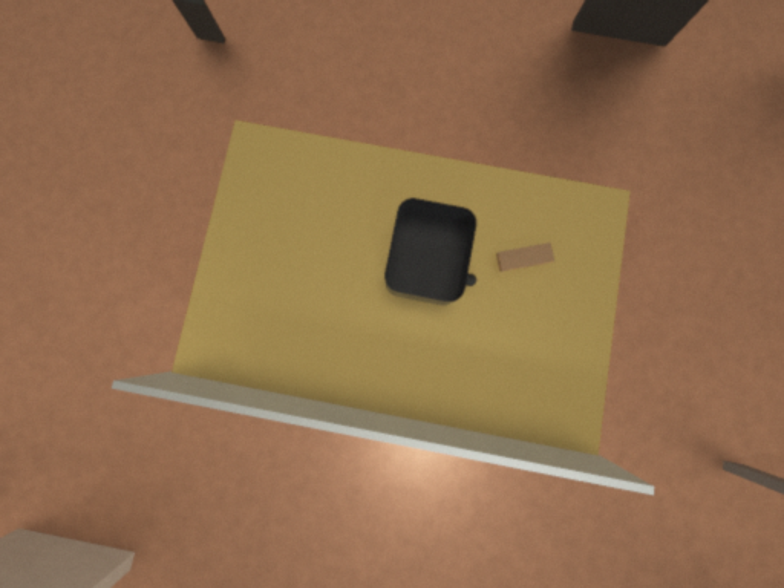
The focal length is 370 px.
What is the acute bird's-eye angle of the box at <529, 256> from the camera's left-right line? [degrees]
10
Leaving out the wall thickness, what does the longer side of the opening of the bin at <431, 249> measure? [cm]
29
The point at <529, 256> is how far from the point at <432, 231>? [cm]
32
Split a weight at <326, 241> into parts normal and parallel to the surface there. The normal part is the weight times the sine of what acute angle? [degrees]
90
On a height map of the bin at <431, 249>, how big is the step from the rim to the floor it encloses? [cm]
12
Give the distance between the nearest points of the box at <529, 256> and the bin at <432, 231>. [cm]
10
